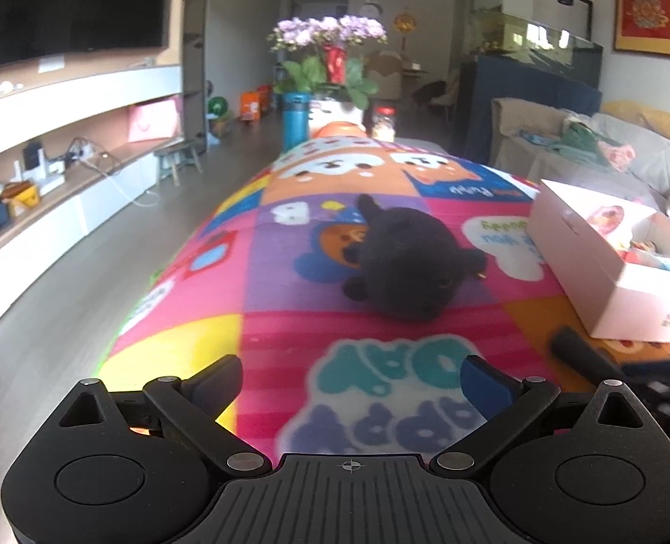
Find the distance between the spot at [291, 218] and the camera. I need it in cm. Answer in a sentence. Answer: The distance between the lens and the spot at [291, 218] is 35.6cm.
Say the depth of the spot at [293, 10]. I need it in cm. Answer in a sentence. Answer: The spot at [293, 10] is at a depth of 438.2cm.
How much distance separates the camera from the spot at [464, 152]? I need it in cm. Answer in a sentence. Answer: The spot at [464, 152] appears at a camera distance of 209.6cm.
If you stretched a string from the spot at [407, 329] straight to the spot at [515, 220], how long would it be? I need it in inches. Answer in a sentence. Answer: Measured in 3D, the distance from the spot at [407, 329] to the spot at [515, 220] is 10.4in.
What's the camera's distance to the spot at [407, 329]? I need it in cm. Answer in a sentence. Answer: The distance between the lens and the spot at [407, 329] is 23.2cm.
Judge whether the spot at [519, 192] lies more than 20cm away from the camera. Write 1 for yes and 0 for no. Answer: 1
